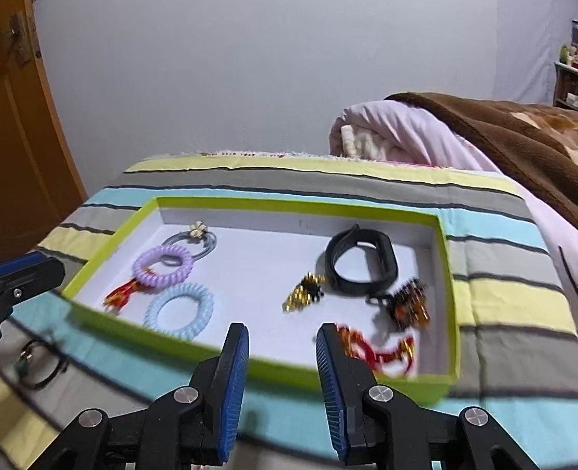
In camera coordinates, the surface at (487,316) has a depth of 19.2 centimetres.
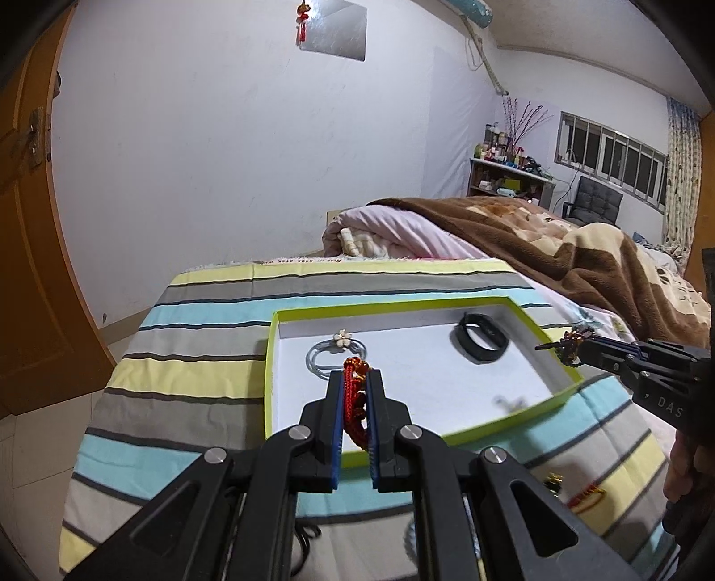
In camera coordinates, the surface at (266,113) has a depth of 93.2 centimetres.
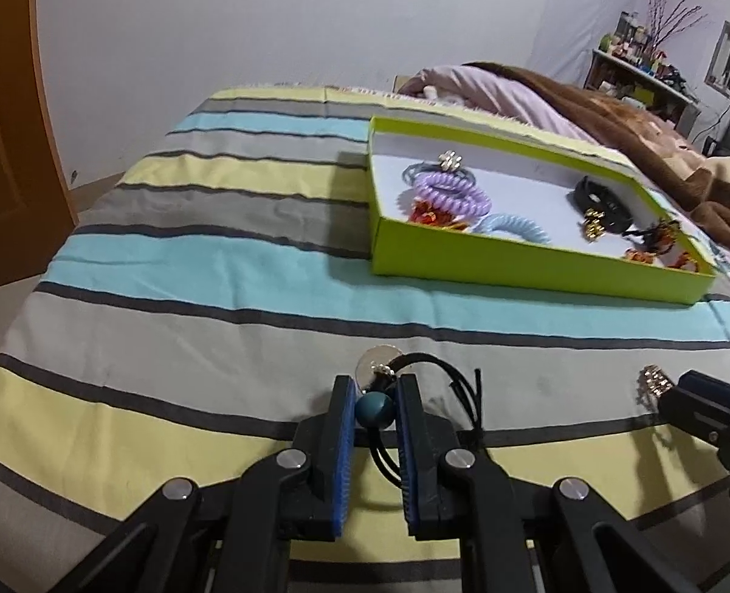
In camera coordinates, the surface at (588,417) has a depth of 14.8 centimetres.
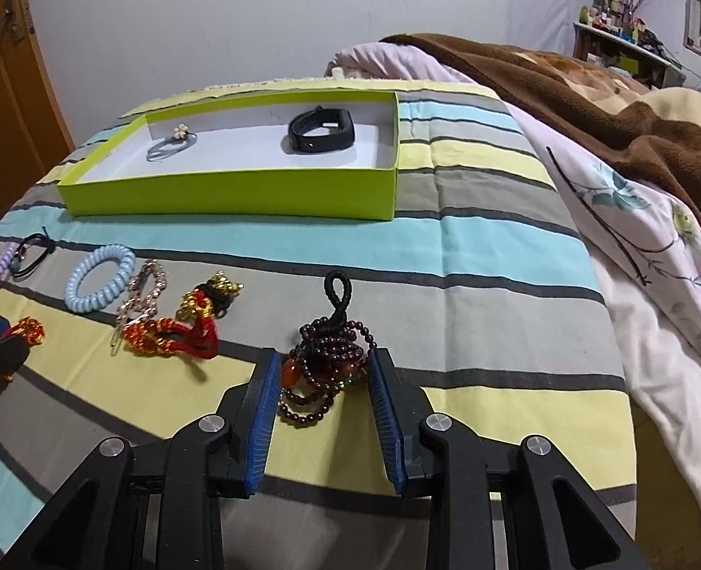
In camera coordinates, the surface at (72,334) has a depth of 14.2 centimetres.
